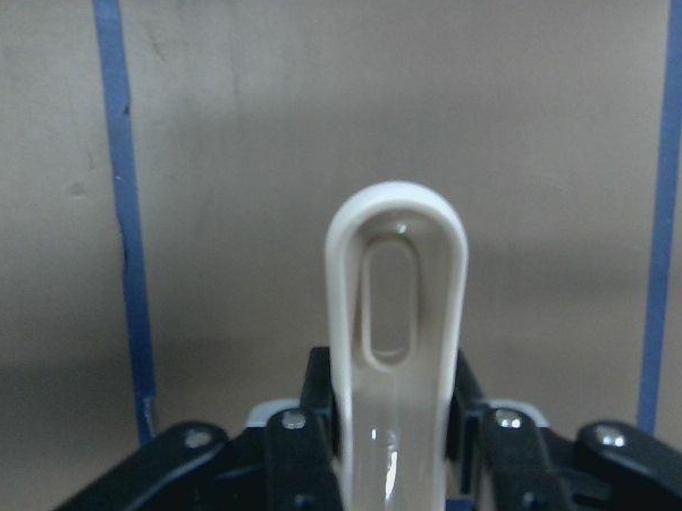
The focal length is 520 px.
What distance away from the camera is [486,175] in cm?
22.1

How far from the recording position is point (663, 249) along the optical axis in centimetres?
22.8

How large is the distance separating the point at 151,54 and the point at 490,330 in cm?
18.1

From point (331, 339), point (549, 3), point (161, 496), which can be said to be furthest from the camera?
point (549, 3)

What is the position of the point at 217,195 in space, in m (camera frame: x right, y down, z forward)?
(-0.051, -0.025, 0.218)

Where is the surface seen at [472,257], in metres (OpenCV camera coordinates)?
(0.056, 0.001, 0.225)

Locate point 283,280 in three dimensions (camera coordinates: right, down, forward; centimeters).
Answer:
(-2.5, 1.1, 22.3)

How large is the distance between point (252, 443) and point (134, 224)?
13.7 centimetres

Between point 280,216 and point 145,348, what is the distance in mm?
81

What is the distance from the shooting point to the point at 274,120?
21.4 cm

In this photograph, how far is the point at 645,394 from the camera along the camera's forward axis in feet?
0.775

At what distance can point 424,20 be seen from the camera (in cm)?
21.1

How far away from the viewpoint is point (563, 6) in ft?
0.697

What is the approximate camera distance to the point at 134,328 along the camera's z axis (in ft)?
0.733

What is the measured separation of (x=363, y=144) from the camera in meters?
0.217

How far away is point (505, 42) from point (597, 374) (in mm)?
150

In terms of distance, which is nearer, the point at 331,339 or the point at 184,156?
the point at 331,339

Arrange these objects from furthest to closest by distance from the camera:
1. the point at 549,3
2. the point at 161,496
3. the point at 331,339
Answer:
the point at 549,3 > the point at 331,339 > the point at 161,496

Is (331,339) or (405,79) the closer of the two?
(331,339)

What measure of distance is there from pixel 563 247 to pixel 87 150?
0.203 meters

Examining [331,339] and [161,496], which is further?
[331,339]

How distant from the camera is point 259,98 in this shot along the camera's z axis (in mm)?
213

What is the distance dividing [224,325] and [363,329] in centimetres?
9.6
